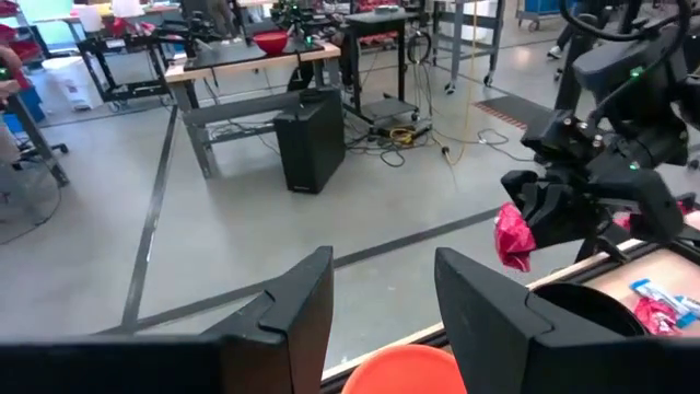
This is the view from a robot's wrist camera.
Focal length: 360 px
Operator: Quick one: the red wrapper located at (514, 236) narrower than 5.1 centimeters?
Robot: Yep.
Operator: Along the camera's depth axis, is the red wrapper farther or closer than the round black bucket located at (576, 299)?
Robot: Closer.
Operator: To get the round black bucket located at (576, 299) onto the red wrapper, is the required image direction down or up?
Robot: Up.
